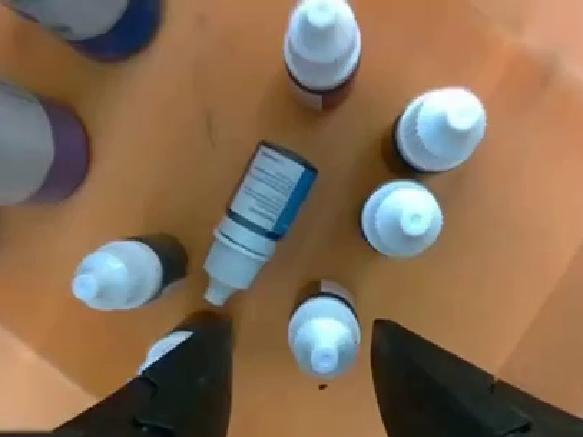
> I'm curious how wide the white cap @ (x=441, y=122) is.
0.7 inches.
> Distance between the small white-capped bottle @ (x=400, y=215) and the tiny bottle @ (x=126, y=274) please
2.5 inches.
